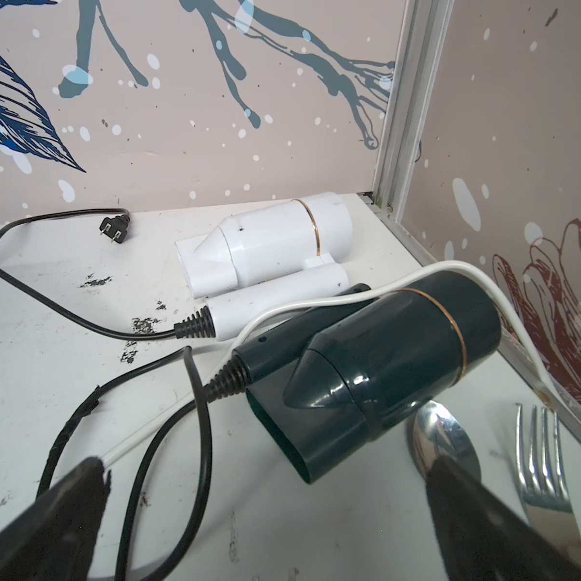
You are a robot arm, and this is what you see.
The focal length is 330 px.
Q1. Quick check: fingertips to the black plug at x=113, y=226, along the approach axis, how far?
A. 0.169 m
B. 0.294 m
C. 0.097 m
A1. B

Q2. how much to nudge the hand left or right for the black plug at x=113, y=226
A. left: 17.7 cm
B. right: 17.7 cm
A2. A

